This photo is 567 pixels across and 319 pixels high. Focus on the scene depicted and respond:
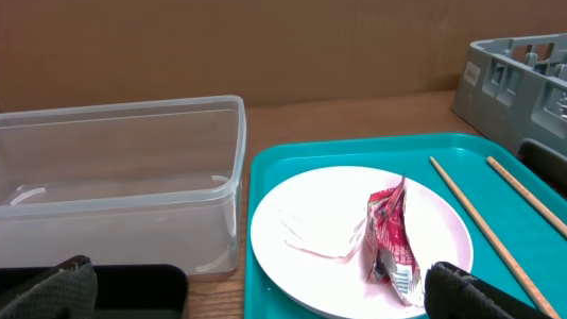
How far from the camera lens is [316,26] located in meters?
0.544

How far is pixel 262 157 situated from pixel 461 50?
40.3 centimetres

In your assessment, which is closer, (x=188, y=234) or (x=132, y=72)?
(x=188, y=234)

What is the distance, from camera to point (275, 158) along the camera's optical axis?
0.438 meters

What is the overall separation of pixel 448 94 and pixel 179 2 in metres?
0.471

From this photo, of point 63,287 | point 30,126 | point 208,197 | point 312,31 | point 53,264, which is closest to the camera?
point 63,287

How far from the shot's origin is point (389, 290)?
27.3cm

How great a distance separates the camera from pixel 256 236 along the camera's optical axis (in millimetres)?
301

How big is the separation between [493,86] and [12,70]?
738 mm

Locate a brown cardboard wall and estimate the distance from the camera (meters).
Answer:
(239, 24), 0.533 meters

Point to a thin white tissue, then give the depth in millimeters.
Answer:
(316,231), 329 millimeters

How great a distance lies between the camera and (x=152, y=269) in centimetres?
24.6

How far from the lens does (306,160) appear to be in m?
0.441

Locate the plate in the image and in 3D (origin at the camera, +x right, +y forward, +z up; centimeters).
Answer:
(325,273), at (3.4, 28.8, -9.4)

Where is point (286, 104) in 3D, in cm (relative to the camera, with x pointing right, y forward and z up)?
(0.4, 60.5, 9.6)

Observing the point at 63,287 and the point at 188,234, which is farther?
the point at 188,234

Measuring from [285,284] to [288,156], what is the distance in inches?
8.09

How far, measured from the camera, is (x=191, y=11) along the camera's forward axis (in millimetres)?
516

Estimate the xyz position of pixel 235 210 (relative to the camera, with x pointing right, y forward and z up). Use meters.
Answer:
(-0.037, 0.262, -0.038)

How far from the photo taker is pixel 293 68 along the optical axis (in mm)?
577
